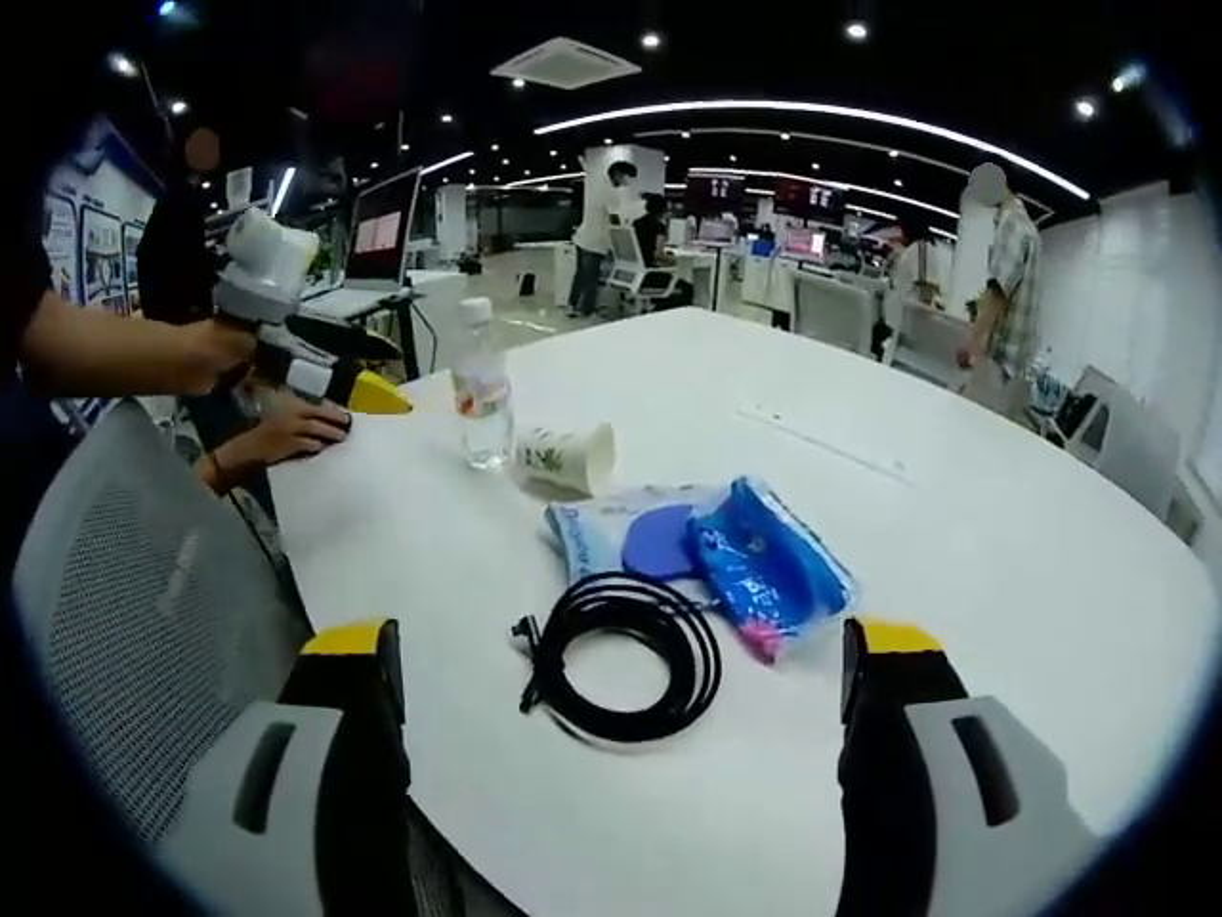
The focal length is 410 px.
Is the paper cup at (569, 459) wider than 9 cm in width? (Y/N)
N

If the robot picked up the bottle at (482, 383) and carried it over to the blue plastic packet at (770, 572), would it move up or down in the image?
down

To get the paper cup over to the blue plastic packet, would it have to go right or left in the image?
right

which direction does the bottle need to be dragged to reach the blue plastic packet, right or left?
right

